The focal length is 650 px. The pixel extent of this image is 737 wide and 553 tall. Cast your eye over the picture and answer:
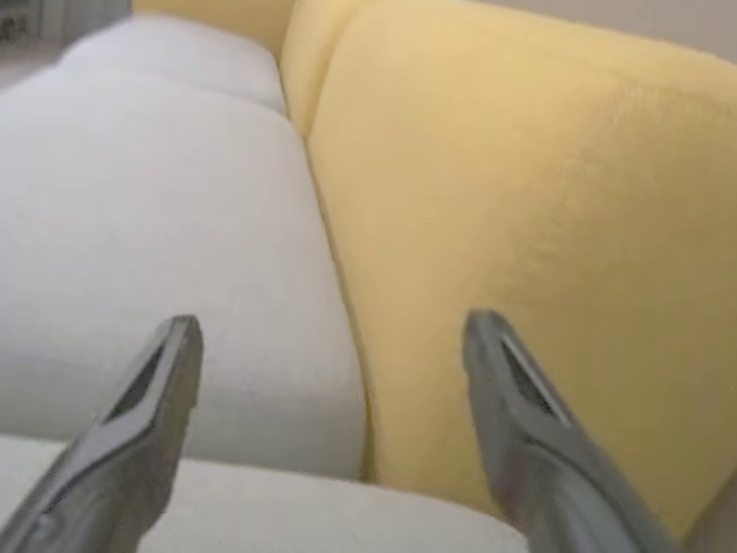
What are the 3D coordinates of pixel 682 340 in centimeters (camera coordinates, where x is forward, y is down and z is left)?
(49.5, 4.8, -23.2)

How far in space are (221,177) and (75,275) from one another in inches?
14.44

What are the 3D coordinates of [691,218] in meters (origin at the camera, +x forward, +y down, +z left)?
(0.458, -0.040, -0.221)

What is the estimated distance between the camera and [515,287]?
484mm

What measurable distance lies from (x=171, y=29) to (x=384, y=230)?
5.404 ft

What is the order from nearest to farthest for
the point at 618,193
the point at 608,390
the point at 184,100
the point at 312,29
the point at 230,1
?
1. the point at 618,193
2. the point at 608,390
3. the point at 184,100
4. the point at 312,29
5. the point at 230,1

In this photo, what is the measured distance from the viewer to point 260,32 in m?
2.508

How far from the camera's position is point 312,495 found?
413 mm

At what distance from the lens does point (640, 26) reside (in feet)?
3.027

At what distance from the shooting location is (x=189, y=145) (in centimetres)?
97.7

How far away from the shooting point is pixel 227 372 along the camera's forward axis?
53.3 centimetres

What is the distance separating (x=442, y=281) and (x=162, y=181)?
1.393ft

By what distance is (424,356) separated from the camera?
56.0 centimetres

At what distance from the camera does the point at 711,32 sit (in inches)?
31.02

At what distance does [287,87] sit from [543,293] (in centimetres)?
155.4

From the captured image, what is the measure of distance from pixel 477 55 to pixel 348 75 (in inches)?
22.59

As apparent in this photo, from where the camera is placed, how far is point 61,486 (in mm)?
74

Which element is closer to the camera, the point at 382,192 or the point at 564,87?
the point at 564,87

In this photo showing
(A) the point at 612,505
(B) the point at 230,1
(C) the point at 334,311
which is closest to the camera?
(A) the point at 612,505

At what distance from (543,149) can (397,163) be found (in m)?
0.292

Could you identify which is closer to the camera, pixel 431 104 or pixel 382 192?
pixel 431 104

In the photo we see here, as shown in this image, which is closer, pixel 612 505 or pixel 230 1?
pixel 612 505

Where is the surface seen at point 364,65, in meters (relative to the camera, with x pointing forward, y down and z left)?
(1.096, -0.357, 0.008)
